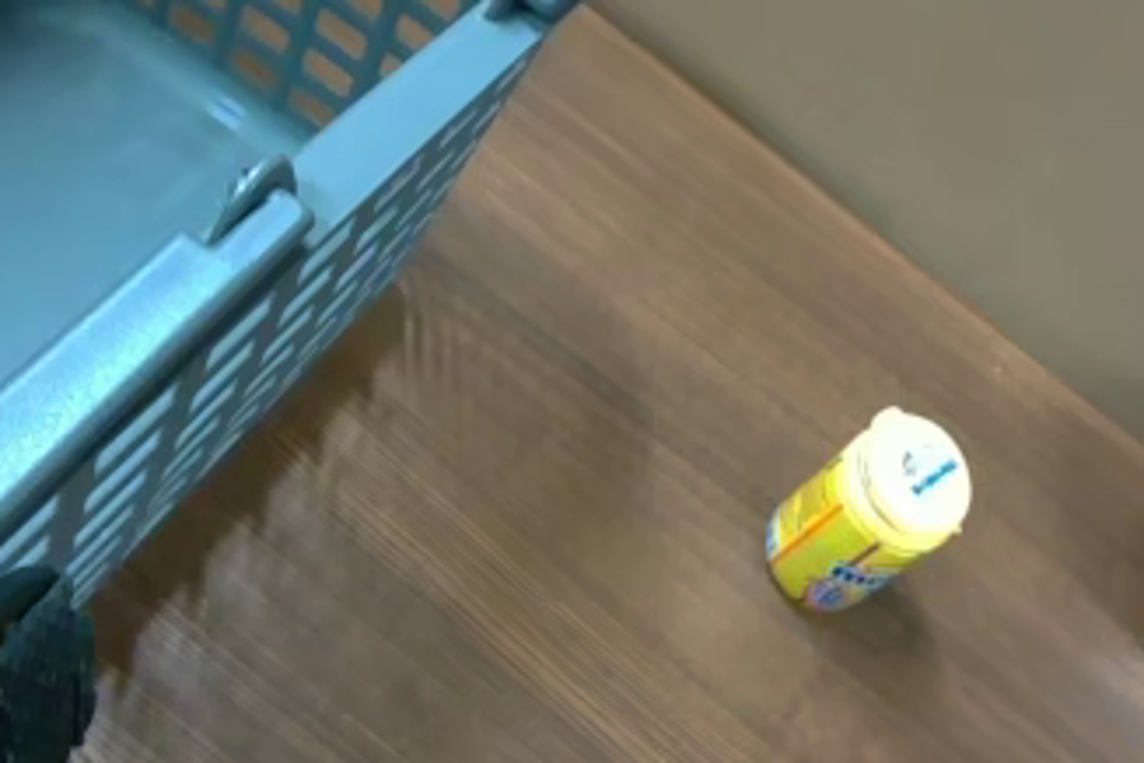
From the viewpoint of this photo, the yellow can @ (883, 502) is 471 mm away.
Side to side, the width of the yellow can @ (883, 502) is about 50 mm.
